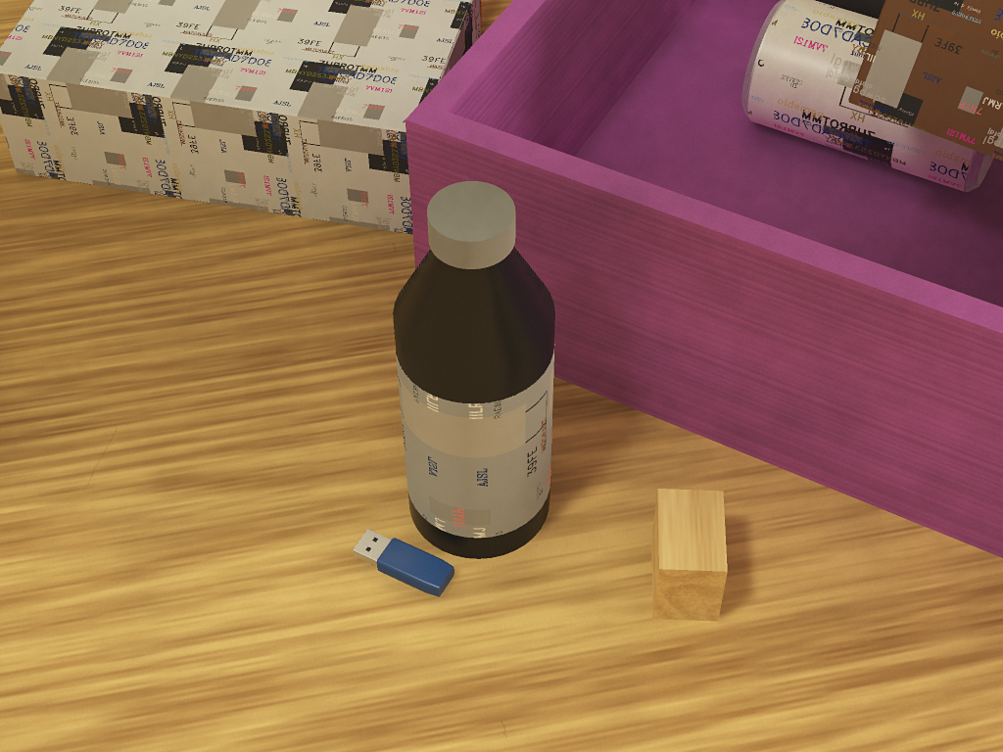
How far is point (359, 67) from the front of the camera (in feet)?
2.40

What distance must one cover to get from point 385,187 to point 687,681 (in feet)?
0.92

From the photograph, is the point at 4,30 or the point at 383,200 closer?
the point at 383,200

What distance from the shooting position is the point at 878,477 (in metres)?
0.63

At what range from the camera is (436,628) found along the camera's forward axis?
606mm

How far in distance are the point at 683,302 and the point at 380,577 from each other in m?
0.17

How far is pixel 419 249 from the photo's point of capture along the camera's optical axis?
677 mm

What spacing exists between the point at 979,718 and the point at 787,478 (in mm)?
128

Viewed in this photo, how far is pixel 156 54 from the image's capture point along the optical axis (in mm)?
740

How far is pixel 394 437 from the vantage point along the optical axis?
0.67 meters

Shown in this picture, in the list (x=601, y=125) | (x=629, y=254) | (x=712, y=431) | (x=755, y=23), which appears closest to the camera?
(x=629, y=254)

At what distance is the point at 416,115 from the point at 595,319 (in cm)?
11.3

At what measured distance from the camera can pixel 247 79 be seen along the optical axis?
0.73m

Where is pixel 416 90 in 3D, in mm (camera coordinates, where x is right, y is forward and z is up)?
(-40, 721, 134)

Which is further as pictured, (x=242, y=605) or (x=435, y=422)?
(x=242, y=605)

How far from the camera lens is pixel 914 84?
0.61 m

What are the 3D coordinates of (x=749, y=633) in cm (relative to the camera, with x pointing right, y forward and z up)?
(9.7, 60.4, -10.1)

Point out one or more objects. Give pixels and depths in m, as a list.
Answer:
- bottle (475, 379): 0.543 m
